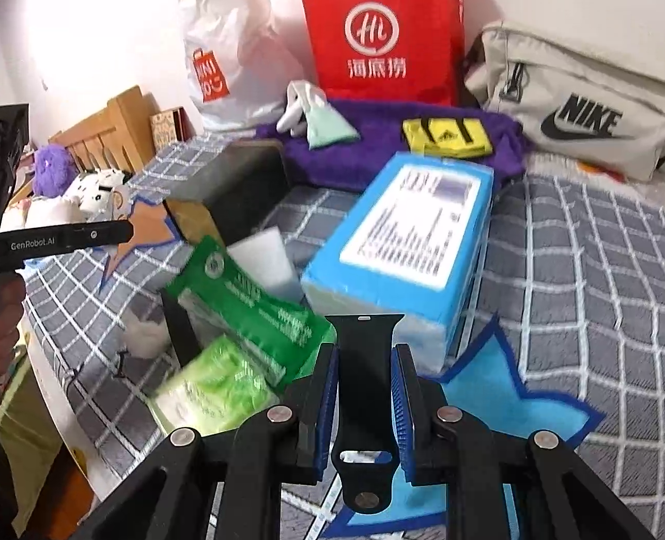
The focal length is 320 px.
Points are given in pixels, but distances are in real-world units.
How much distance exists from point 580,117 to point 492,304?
31.2cm

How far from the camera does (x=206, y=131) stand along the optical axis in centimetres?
59.0

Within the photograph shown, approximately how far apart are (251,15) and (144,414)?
53.7cm

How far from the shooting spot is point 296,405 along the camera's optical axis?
0.277 feet

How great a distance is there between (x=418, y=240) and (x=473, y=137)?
244 mm

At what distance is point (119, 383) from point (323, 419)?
233 millimetres

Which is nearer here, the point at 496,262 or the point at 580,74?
the point at 496,262

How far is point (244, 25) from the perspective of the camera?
0.374m

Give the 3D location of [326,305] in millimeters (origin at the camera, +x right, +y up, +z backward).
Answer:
(-4, -21, -191)

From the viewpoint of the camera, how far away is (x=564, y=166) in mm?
325

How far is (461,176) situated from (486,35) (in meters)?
0.294

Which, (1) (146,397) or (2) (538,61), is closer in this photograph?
(1) (146,397)

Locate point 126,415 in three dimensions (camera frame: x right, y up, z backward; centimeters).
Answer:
(-16.5, -11.2, -19.2)

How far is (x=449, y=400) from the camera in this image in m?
0.167

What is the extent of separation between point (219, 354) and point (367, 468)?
0.412 feet

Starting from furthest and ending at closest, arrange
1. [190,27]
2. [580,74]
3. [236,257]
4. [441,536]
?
[190,27] → [580,74] → [236,257] → [441,536]

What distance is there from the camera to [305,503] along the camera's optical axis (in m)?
0.143

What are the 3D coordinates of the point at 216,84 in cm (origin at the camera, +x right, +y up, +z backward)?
(-20.9, 31.8, -45.7)

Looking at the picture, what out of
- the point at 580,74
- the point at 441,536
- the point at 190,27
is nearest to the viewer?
the point at 441,536

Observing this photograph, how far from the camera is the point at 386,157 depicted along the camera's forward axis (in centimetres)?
37.1

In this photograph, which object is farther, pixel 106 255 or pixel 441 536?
pixel 106 255

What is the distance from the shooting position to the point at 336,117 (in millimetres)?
408

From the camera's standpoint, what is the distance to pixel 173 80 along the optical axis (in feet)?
2.434
